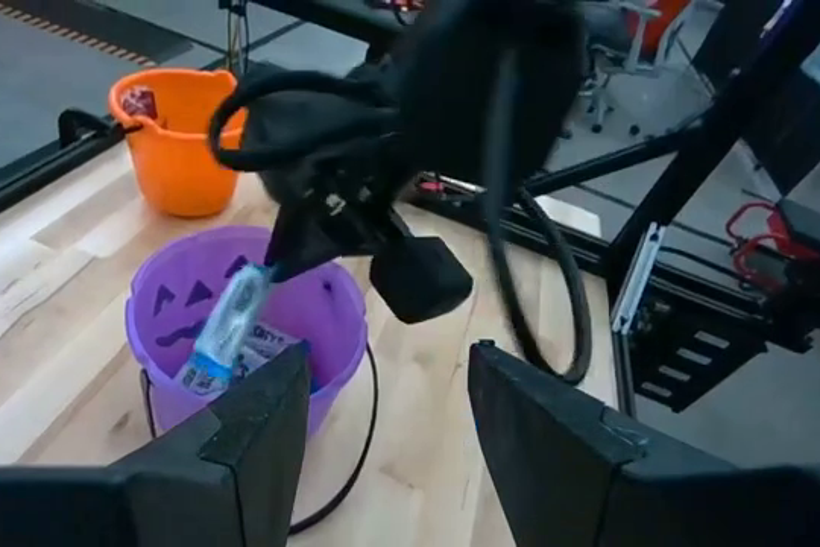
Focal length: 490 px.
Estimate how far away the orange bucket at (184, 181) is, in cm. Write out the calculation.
Actual size ≈ 18.2 cm
Opposite edges: (171, 68), (173, 214)
Size in the image = √((173 - 171)² + (214 - 68)²) = 146 px
Depth = focal length · actual size / size in the image = 490 · 18.2 / 146 = 61.1 cm
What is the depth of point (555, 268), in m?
0.714
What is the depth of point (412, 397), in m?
0.494
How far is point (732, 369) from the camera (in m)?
0.724
